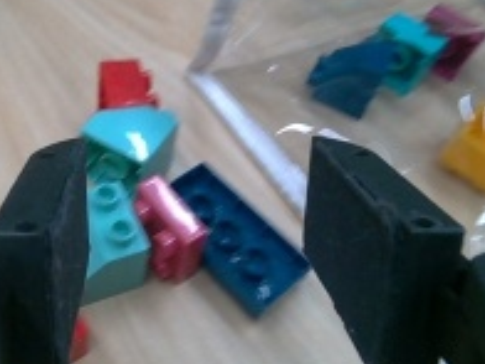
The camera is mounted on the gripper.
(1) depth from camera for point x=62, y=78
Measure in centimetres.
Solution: Approx. 27.0 cm
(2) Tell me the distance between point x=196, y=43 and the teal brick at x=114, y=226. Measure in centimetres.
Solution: Approx. 15.6 cm
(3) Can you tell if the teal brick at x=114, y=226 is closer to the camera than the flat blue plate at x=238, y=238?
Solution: Yes
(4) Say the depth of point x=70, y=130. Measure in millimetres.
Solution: Approx. 250 mm
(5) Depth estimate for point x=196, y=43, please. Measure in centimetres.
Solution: Approx. 31.0 cm
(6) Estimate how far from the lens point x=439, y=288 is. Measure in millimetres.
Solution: Approx. 77 mm
